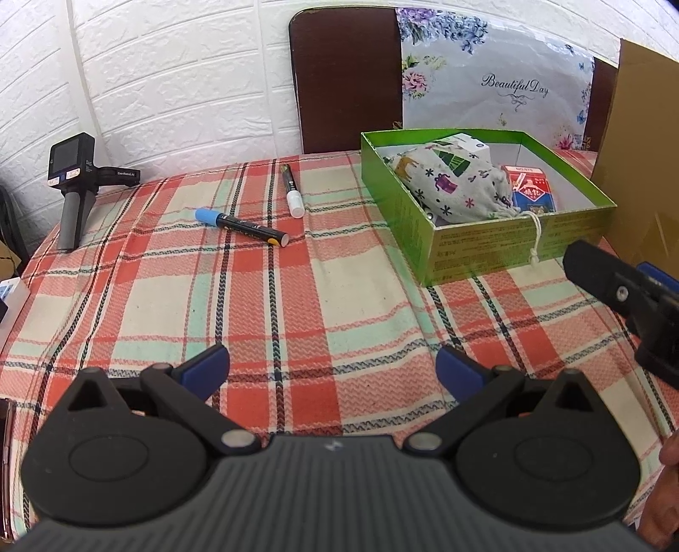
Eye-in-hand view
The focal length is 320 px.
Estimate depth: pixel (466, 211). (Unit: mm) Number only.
261
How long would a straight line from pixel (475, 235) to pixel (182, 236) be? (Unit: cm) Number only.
31.7
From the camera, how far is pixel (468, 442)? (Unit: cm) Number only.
5.6
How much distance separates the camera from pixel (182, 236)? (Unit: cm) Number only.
35.1
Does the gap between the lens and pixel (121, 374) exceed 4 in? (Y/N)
Y
